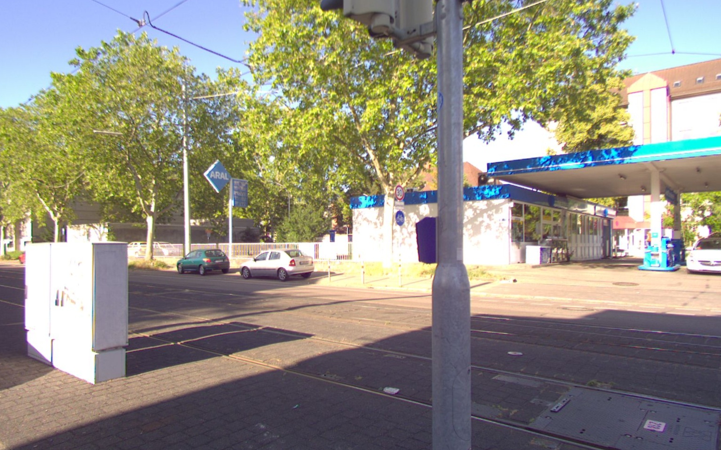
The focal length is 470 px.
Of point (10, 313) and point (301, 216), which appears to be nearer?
point (10, 313)

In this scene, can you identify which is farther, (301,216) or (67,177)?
(67,177)

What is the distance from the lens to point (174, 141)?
37.0 meters

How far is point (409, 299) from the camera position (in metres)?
12.7

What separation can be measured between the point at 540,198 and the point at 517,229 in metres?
3.61

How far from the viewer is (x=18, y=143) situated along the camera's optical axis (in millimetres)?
36389

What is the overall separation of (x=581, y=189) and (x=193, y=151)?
2687cm

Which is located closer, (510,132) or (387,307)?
(387,307)

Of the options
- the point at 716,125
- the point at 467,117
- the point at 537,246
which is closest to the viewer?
the point at 467,117

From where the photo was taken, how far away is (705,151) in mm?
18812

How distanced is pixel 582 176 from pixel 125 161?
30.2 m

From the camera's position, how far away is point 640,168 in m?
22.8

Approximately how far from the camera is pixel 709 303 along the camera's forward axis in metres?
12.4

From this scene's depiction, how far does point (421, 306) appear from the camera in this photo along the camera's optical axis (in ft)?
34.4

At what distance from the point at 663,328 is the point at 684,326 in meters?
0.67

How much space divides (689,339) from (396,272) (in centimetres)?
1450

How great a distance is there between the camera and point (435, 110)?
1.94 m

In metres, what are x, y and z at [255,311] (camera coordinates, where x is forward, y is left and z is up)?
(9.39, 2.13, -1.72)

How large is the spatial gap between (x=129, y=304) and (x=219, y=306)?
19.0ft

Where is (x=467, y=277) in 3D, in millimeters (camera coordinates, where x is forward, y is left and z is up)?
(19135, -4244, -2039)

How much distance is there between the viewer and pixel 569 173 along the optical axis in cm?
2366

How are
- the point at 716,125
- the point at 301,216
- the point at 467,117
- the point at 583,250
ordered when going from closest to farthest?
the point at 467,117, the point at 301,216, the point at 583,250, the point at 716,125

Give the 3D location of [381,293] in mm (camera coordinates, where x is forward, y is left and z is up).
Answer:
(15043, -659, -2143)
